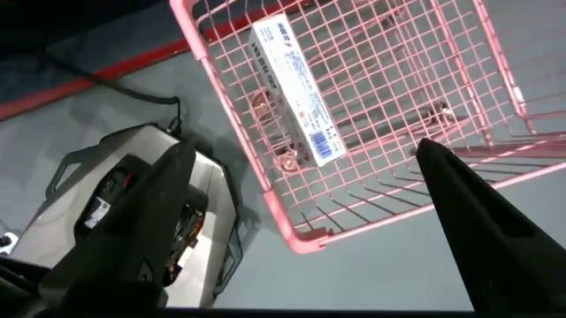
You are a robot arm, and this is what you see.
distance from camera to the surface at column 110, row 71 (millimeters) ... 941
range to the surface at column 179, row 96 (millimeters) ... 970
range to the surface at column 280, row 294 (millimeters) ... 1070
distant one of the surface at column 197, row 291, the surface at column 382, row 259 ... surface at column 382, row 259
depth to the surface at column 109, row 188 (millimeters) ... 843
